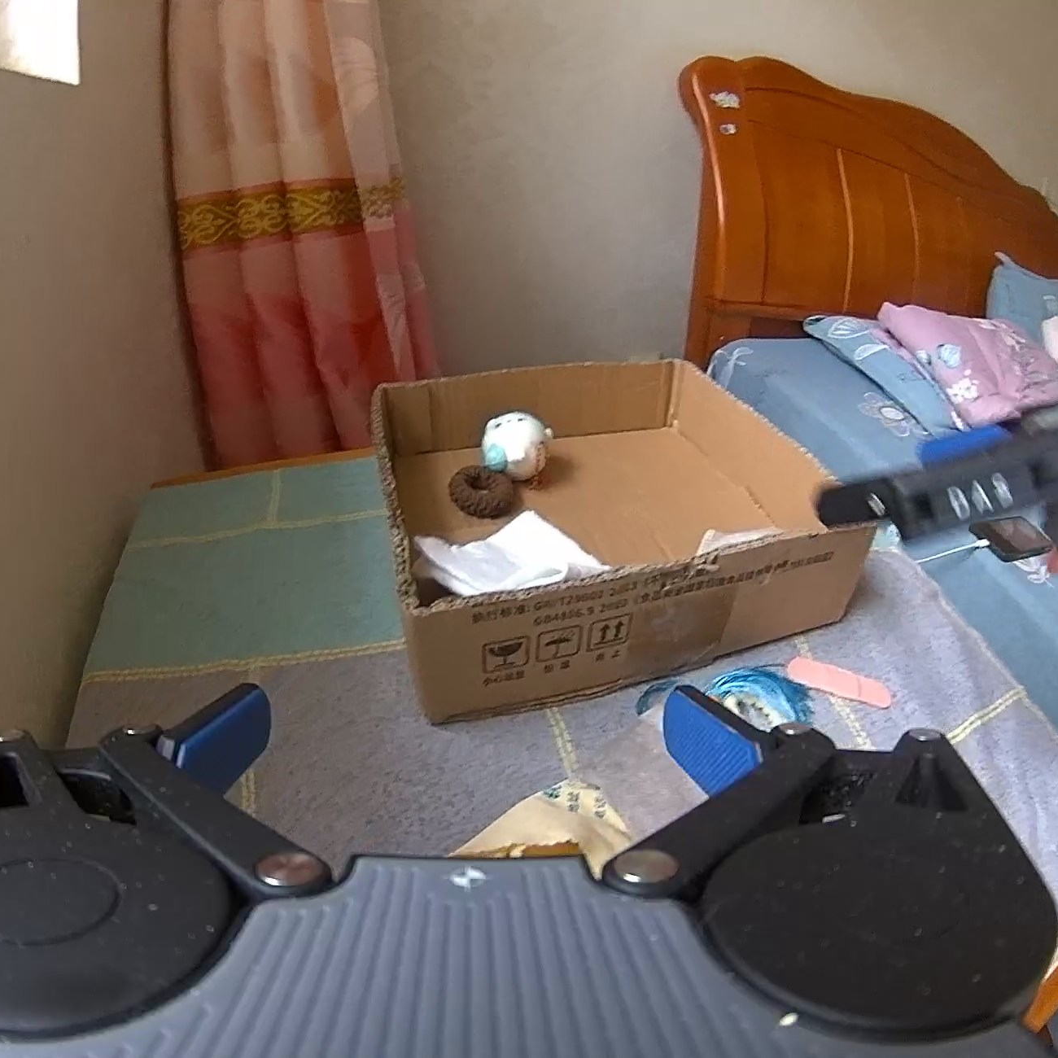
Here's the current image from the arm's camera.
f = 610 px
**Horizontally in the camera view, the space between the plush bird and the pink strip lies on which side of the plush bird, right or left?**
Right.

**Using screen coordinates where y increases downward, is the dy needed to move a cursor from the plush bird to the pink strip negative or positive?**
Positive.

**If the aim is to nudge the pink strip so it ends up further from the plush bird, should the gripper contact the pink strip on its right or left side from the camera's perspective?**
Left.

